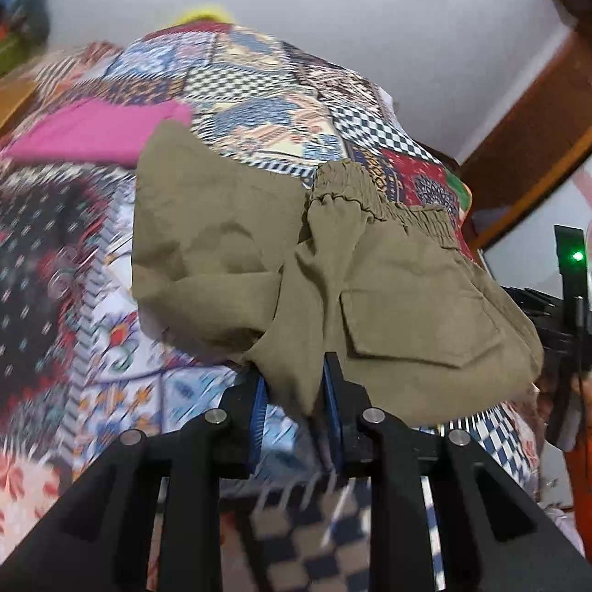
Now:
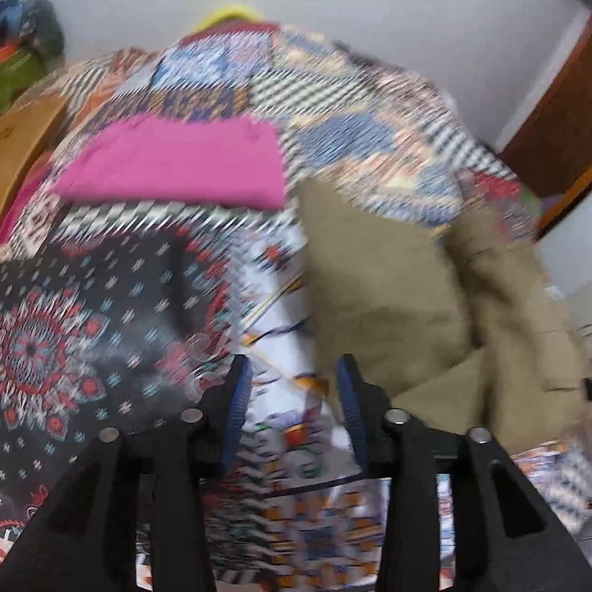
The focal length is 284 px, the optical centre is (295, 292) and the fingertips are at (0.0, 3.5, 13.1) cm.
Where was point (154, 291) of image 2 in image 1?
[49, 216]
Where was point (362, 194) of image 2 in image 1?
[240, 154]
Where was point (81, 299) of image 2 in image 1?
[0, 218]
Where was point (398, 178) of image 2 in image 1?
[283, 144]
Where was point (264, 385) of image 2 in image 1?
[107, 292]
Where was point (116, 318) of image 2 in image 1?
[18, 231]
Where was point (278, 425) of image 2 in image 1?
[107, 324]
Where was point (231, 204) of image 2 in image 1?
[130, 165]
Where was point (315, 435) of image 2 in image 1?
[132, 335]
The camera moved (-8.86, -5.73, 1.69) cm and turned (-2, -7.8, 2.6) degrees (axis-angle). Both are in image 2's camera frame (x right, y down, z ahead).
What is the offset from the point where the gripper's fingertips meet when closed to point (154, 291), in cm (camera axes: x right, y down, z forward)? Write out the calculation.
In image 1: (49, 216)
Lens distortion: too large to triangulate
Estimated depth ≈ 16.1 cm
Right of the camera ≈ -8.7 cm
Down from the camera ≈ -0.1 cm
From the fingertips = (right, down, depth) - fingertips = (-8.7, -0.1, 16.1) - (0.0, 3.5, 13.1) = (-8.7, -3.6, 3.0) cm
Between the fingers? no
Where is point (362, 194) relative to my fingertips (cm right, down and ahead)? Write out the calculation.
In image 1: (240, 154)
Lens distortion: too large to triangulate
Estimated depth ≈ 24.8 cm
Right of the camera ≈ 6.2 cm
Down from the camera ≈ -9.1 cm
From the fingertips = (right, down, depth) - fingertips = (6.2, -9.1, 24.8) - (0.0, 3.5, 13.1) = (6.2, -12.6, 11.7) cm
Between the fingers? no
